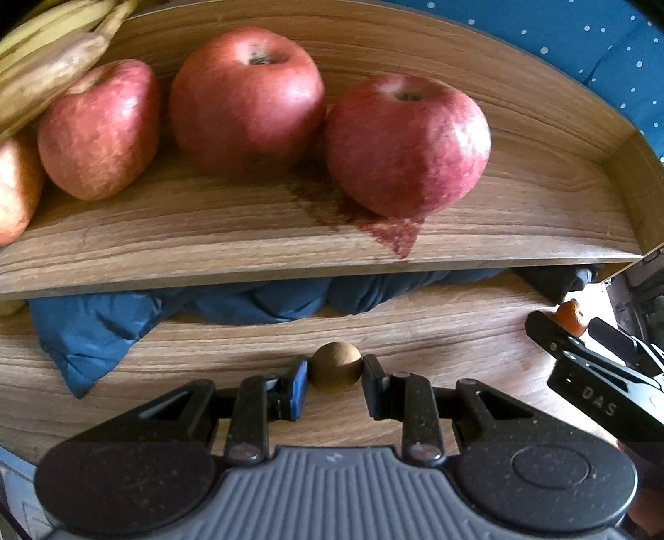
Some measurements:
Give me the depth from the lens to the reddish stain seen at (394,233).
135 mm
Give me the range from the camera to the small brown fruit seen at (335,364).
135 mm
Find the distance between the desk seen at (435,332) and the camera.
193 mm
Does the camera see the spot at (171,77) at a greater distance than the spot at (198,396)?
yes
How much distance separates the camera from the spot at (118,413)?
140 mm
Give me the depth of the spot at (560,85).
137 mm
